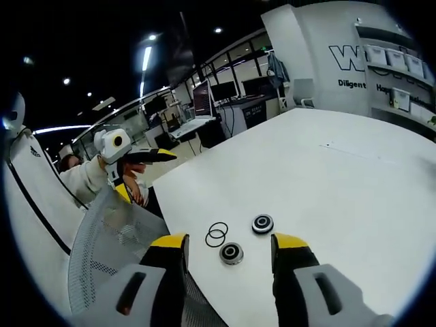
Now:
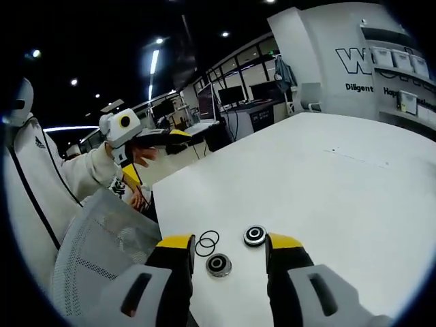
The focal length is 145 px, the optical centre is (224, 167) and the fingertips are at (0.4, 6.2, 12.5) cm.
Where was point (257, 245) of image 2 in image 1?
[265, 233]
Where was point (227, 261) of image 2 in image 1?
[240, 249]
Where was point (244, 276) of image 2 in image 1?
[255, 263]
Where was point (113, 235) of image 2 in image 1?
[116, 232]
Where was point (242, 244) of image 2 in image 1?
[251, 232]
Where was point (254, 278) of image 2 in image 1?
[264, 265]
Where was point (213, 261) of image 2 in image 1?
[226, 250]
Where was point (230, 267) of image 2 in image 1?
[242, 255]
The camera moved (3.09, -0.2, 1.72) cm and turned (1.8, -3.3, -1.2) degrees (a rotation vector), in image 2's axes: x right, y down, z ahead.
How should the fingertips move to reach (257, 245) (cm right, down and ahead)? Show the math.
Match in image 1: (265, 233)
Lens distortion: too large to triangulate
Estimated depth ≈ 22.1 cm
Right of the camera ≈ 5.7 cm
Down from the camera ≈ 13.6 cm
Offset = (right, down, depth) − fingertips = (5.7, 13.6, 22.1) − (0.4, 6.2, 12.5) = (5.3, 7.4, 9.6) cm
Would closing now pinch that exact spot? no
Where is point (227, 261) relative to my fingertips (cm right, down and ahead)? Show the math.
Match in image 1: (240, 249)
Lens distortion: too large to triangulate
Estimated depth ≈ 19.9 cm
Right of the camera ≈ 0.5 cm
Down from the camera ≈ 15.2 cm
Offset = (right, down, depth) − fingertips = (0.5, 15.2, 19.9) − (0.4, 6.2, 12.5) = (0.1, 9.0, 7.4) cm
Would closing now pinch that exact spot? no
